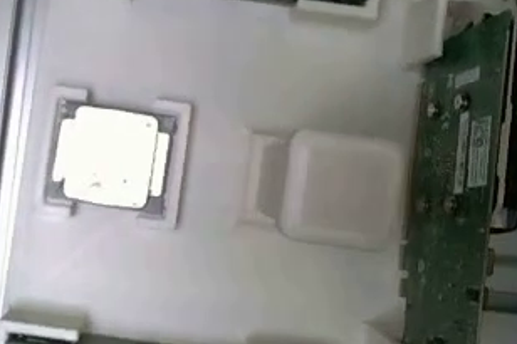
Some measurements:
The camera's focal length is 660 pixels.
If a tool must reach the CPU from the side not facing the expansion card located at column 462, row 188, is that right or left, from the camera's view?
Answer: left
If this image were mirrored top-to-bottom, would the CPU then be to the left or right of the expansion card located at column 462, row 188?
Answer: left
